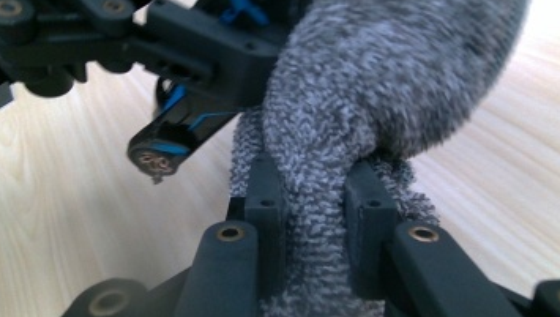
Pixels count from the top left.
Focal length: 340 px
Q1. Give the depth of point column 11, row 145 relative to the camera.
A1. Approx. 32.8 cm

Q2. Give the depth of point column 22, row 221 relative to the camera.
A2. Approx. 26.6 cm

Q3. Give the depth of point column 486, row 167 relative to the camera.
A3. Approx. 20.3 cm

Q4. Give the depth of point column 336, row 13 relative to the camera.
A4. Approx. 8.3 cm

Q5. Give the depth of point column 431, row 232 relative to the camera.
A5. Approx. 7.0 cm

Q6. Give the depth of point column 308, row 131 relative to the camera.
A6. Approx. 8.4 cm

